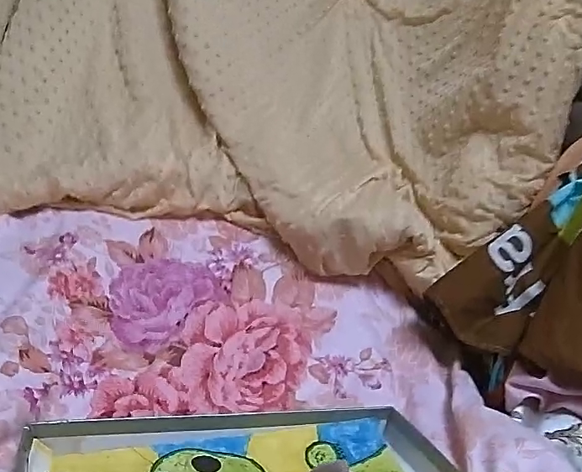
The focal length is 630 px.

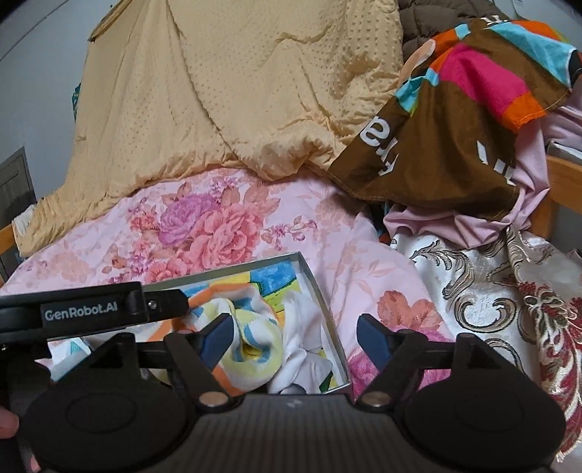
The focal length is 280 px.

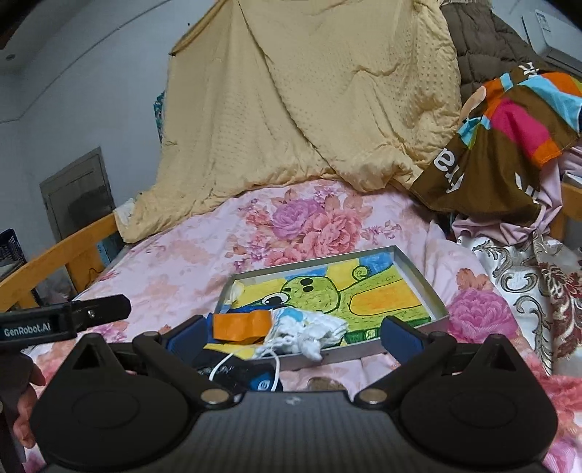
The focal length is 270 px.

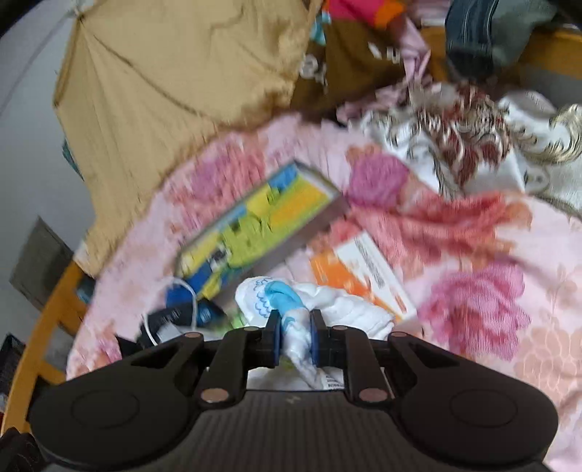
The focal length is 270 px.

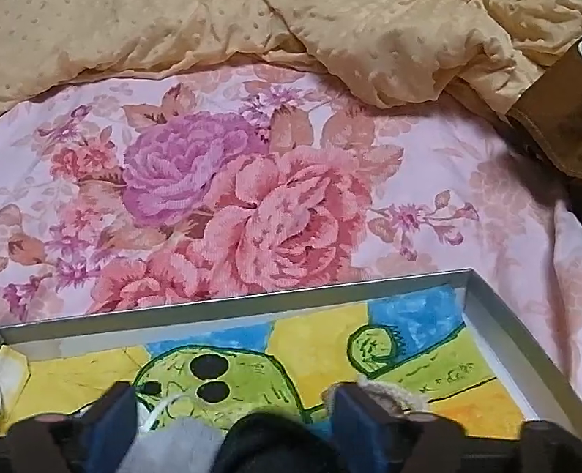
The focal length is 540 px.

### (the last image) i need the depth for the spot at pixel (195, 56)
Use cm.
53.3 cm

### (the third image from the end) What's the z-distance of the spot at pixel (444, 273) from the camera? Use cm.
38.9 cm

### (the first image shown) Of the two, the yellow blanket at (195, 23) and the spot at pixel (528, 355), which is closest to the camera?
the spot at pixel (528, 355)

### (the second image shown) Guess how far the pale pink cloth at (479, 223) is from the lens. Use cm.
27.2 cm

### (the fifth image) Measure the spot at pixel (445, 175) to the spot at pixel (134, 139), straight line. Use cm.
28.7 cm

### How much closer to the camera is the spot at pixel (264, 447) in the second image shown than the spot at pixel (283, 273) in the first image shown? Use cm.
68.8 cm

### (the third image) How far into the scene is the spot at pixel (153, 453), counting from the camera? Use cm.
3.4 cm

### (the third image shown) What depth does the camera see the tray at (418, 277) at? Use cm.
42.0 cm

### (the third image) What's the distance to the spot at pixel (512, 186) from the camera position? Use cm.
34.8 cm

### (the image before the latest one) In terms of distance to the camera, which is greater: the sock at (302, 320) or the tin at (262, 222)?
the tin

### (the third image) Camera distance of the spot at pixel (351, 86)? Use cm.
80.6 cm

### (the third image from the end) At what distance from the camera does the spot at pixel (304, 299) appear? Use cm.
48.2 cm

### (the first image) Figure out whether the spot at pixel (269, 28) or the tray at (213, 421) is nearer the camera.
the tray at (213, 421)

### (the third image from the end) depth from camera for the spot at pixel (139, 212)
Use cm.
74.2 cm

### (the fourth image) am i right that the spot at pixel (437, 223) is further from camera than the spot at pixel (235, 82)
no

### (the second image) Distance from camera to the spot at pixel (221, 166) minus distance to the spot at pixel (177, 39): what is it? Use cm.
-10.6 cm

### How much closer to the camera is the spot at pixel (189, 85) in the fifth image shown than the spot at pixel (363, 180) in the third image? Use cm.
9.9 cm

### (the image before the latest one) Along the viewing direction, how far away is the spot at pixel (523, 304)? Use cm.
15.0 cm

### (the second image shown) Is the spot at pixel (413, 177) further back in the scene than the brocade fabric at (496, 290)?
yes

